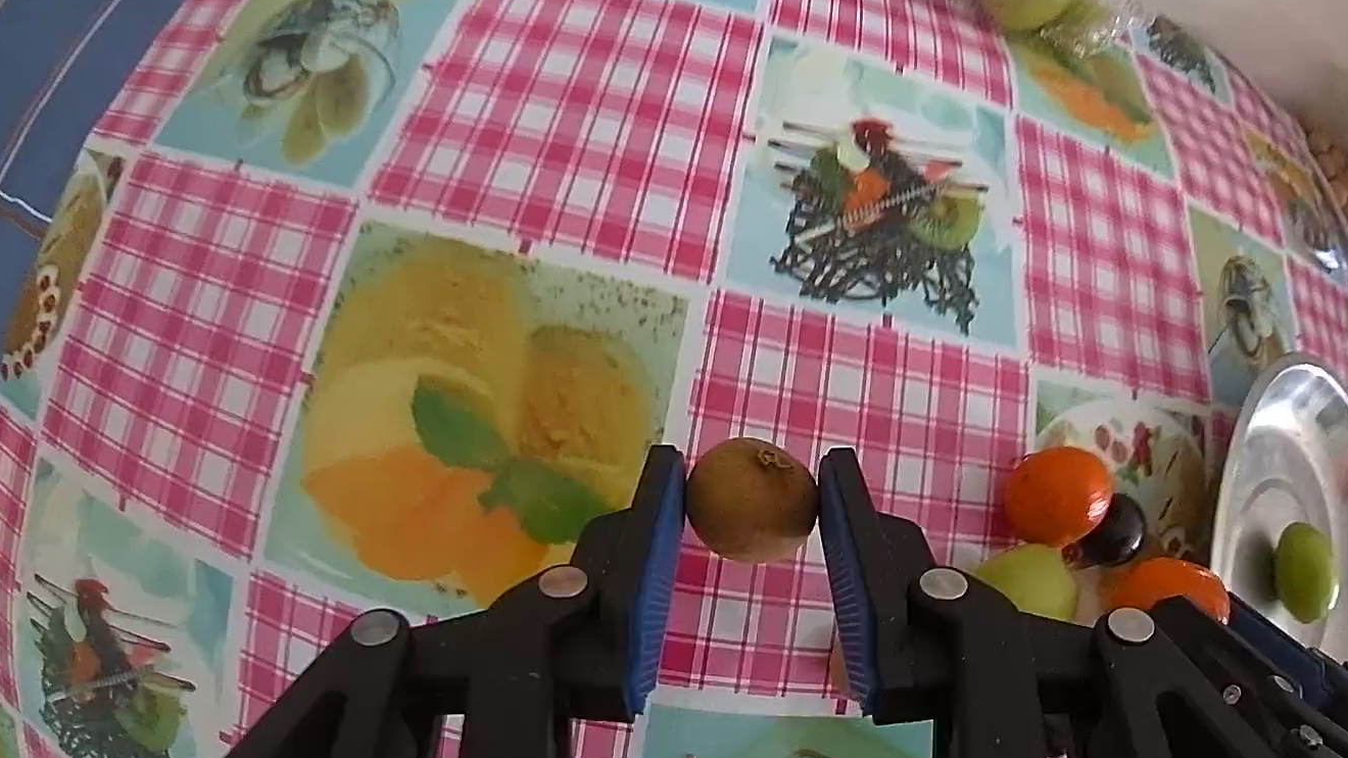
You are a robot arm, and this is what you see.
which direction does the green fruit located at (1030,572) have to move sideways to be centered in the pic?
left
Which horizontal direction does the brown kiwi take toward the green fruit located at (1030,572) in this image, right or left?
right
